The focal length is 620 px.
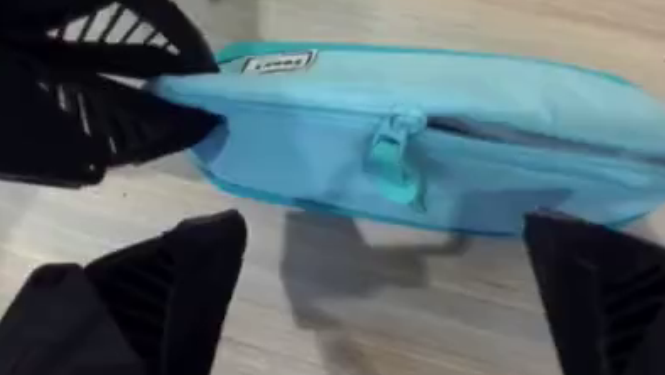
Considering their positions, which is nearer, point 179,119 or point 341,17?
point 179,119

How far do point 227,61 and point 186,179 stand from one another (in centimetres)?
7.5

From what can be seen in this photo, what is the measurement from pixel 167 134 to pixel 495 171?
0.124m

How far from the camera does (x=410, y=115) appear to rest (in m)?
0.213

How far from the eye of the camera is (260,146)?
25.7 centimetres

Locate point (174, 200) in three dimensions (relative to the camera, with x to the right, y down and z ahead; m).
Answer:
(-0.084, 0.007, 0.339)

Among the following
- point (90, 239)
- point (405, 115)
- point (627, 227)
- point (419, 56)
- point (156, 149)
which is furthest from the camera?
point (90, 239)

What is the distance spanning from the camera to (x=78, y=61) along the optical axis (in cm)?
22.7

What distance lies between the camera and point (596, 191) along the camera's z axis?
231mm

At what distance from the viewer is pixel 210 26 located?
1.083ft

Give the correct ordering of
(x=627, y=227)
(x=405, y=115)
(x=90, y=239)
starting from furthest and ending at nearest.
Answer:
(x=90, y=239)
(x=627, y=227)
(x=405, y=115)

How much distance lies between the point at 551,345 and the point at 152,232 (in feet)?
0.715

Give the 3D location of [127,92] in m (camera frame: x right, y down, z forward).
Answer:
(-0.074, -0.035, 0.230)

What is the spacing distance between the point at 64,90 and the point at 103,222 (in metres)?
0.147

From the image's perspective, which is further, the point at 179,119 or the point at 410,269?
the point at 410,269

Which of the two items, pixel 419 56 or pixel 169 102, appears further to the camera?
pixel 419 56

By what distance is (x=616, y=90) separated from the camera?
0.234 m

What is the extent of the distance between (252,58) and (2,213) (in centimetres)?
17.9

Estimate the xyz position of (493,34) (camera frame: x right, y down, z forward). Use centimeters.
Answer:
(8.1, -7.7, 30.3)

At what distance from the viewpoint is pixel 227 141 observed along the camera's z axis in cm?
26.0

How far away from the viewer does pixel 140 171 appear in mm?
342

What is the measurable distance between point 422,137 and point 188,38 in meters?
0.101

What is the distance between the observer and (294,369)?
332mm
